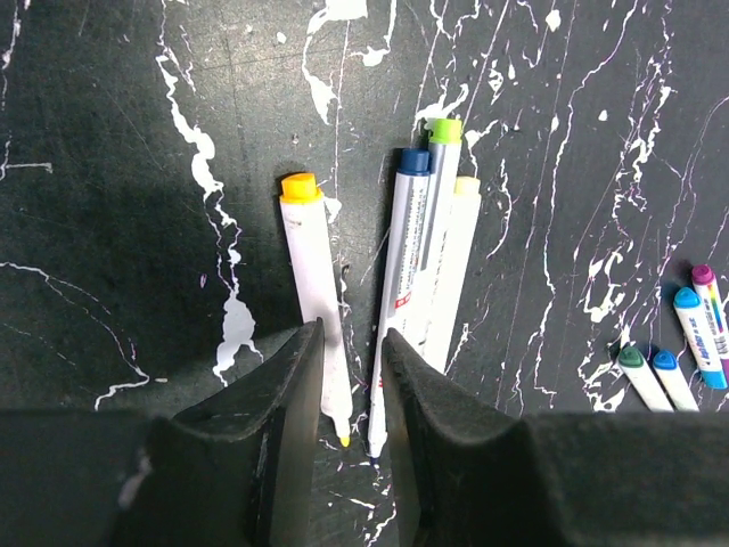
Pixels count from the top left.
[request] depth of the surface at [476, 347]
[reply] ~20.4 centimetres.
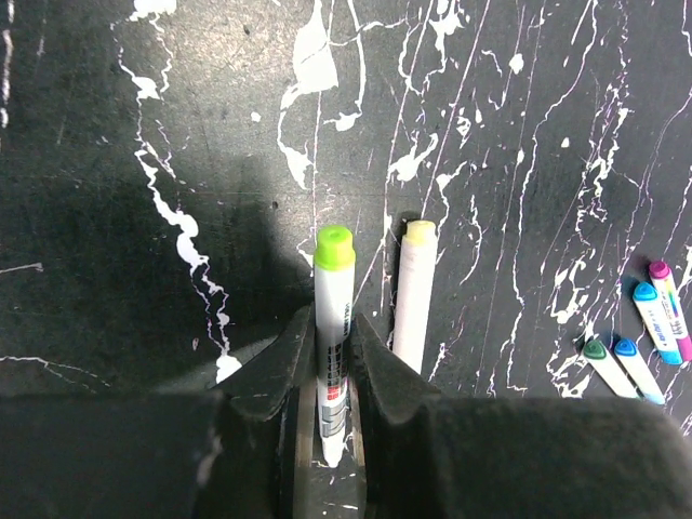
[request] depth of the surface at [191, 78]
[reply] ~10.7 centimetres.
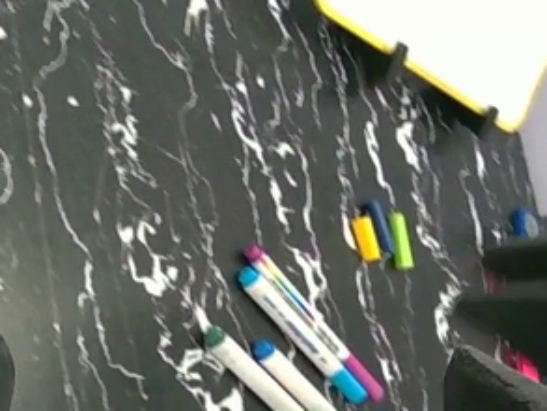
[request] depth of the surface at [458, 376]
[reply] ~13.9 centimetres.
